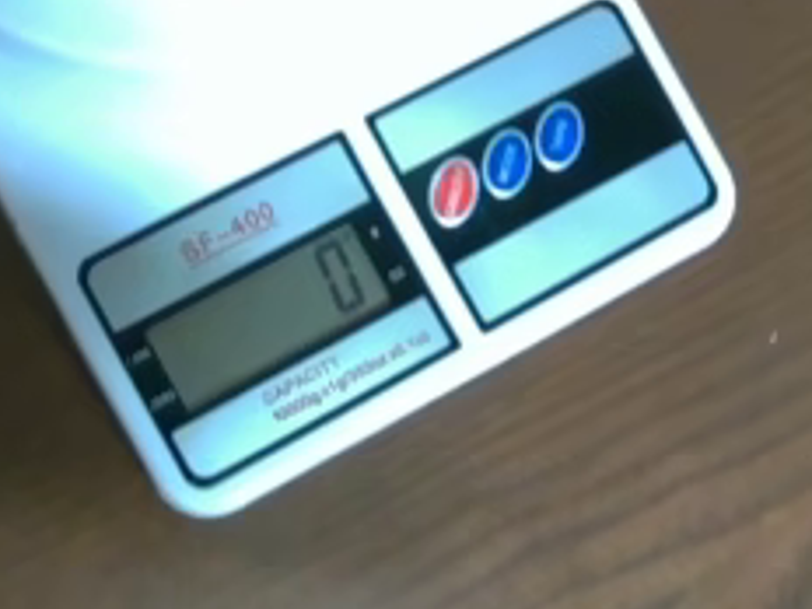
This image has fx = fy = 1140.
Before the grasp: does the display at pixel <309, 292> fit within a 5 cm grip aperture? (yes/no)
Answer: Yes.
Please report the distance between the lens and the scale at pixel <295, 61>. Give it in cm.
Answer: 25.4
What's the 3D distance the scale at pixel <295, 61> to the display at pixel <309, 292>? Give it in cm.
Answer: 5.2
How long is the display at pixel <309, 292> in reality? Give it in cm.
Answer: 5.1
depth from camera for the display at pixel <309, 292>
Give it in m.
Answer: 0.250
